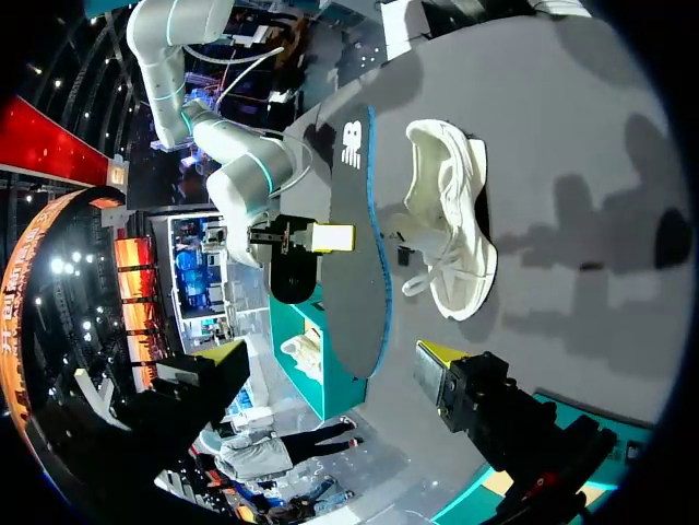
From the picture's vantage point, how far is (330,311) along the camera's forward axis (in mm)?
229

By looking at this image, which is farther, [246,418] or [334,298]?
[246,418]

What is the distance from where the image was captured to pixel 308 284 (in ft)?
0.982

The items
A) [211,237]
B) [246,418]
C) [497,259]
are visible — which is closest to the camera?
[497,259]

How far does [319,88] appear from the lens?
1967 mm

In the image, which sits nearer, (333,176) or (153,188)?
(333,176)

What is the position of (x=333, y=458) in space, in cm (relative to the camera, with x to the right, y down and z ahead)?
(-10.8, 326.1, 277.0)

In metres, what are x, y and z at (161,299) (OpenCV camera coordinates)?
(-5.106, 1.097, 5.085)

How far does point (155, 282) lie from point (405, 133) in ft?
23.196

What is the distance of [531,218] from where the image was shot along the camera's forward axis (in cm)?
23.3

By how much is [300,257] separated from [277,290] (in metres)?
0.050

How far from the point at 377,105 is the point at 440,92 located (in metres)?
0.174

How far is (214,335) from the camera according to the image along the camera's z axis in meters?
5.862

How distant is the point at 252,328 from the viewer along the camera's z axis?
471.8 cm

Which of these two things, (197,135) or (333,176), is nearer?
(333,176)

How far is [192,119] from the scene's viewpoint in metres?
0.445

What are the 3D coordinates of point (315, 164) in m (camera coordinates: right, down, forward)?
(-0.081, -0.311, 0.703)

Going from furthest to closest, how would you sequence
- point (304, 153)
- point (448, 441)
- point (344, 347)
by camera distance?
point (304, 153) > point (448, 441) > point (344, 347)

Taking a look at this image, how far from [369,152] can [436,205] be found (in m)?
0.196

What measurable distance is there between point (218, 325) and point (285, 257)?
691.0 cm

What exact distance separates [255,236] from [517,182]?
1.156 feet

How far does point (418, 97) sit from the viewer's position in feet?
1.150

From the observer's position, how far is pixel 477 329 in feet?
1.043
